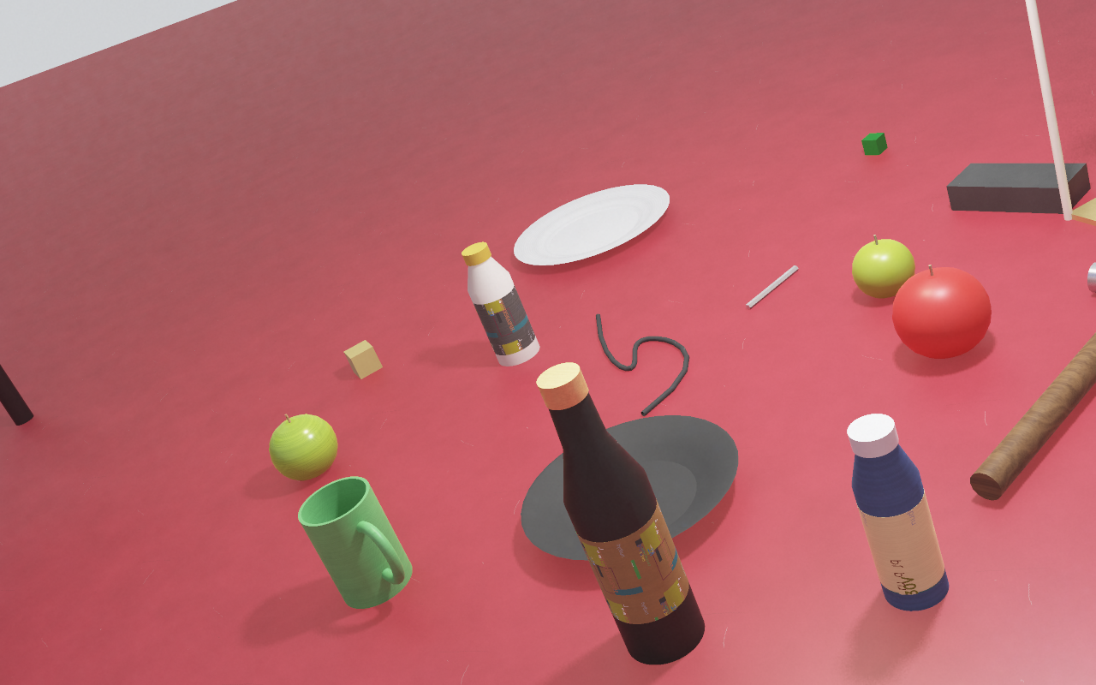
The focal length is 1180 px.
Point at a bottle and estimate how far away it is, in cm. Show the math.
Location: (499, 307)
Edges: (472, 245), (523, 362)
Size in the image = √((523 − 472)² + (362 − 245)²) = 128 px
Actual size ≈ 14.5 cm
Depth = focal length × actual size ÷ size in the image = 1180 × 14.5 ÷ 128 = 133.7 cm
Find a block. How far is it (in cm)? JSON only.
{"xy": [1015, 187], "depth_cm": 121.0}
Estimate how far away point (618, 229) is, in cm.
155.9
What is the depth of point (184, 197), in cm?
262.0
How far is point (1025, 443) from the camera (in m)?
0.875
